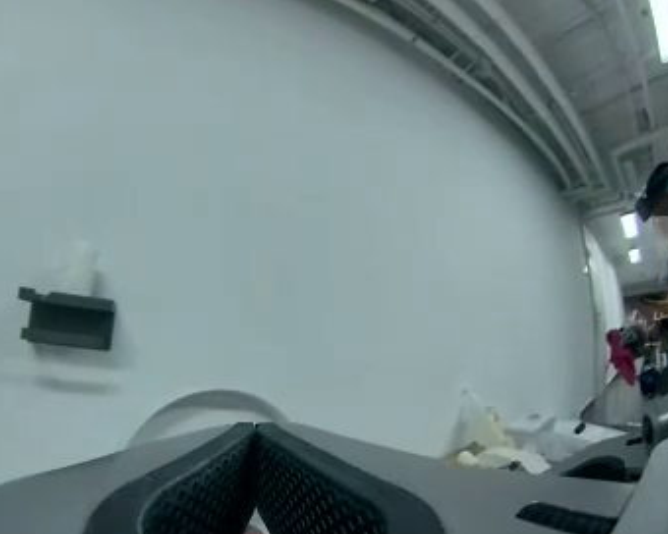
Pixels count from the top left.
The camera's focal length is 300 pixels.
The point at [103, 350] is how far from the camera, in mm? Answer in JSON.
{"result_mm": 432}
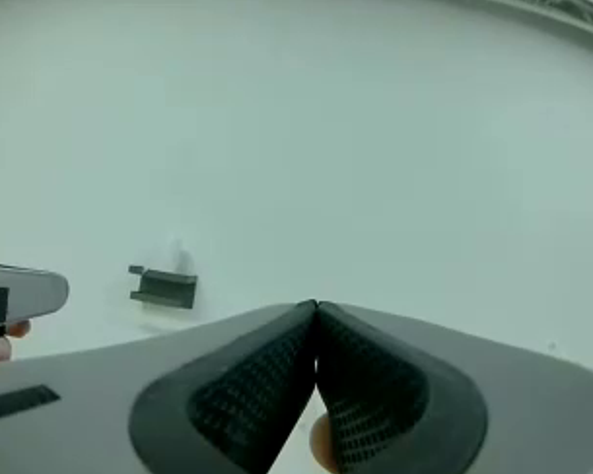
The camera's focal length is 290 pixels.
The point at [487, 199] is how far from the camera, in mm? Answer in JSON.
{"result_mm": 931}
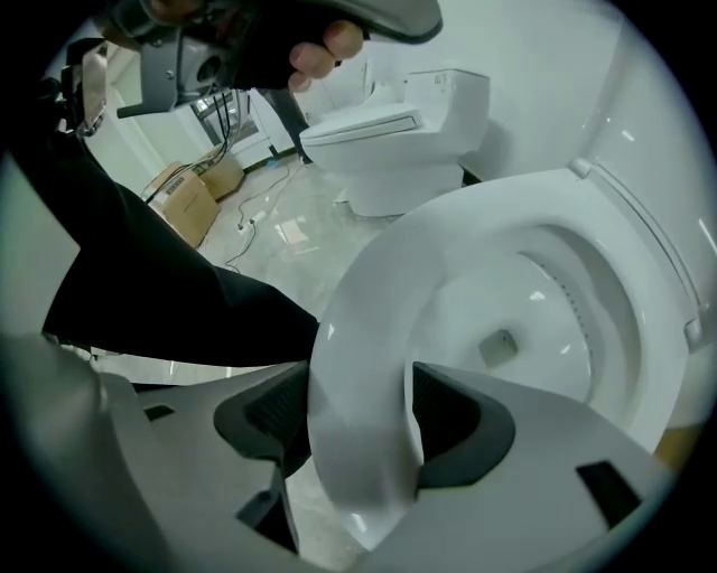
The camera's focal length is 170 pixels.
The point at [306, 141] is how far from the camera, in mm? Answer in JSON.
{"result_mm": 477}
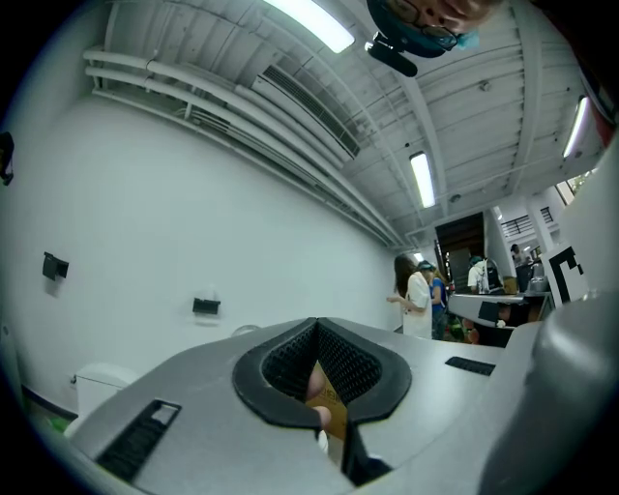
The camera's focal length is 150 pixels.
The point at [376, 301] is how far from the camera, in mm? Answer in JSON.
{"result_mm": 2638}
